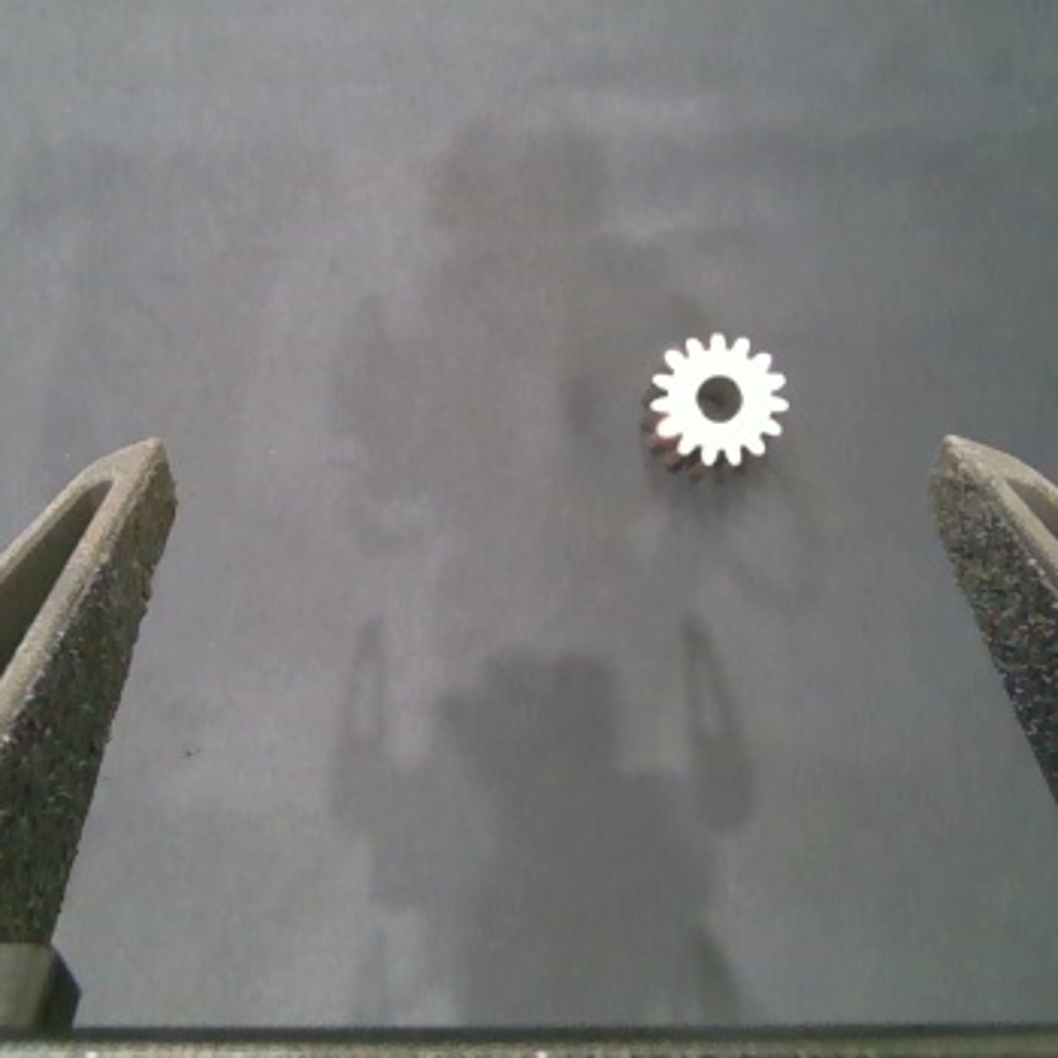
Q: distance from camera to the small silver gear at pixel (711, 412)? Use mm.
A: 314
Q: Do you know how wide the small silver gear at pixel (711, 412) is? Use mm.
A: 37
